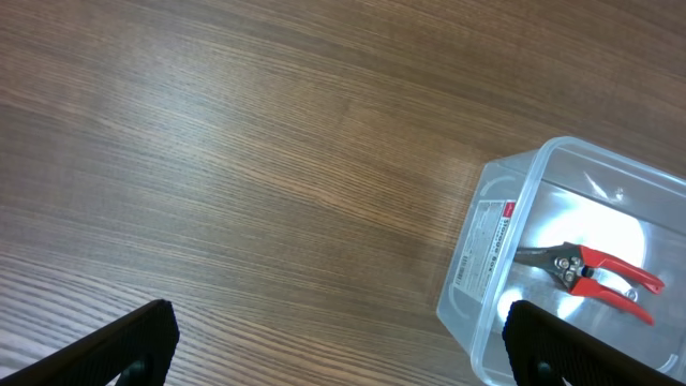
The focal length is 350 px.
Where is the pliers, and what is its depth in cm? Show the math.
Pixel: (570, 261)
Edges: (582, 295), (599, 251)
Apparent span = √((599 - 582)² + (295 - 251)²) = 47 px
Actual span ≈ 4.8 cm
Distance = focal length · actual span / apparent span = 350 · 4.8 / 47 = 35.7 cm
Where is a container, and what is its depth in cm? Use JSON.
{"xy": [565, 192], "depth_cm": 35.3}
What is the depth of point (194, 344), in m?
0.310
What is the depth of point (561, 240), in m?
0.354
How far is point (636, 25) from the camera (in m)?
0.359
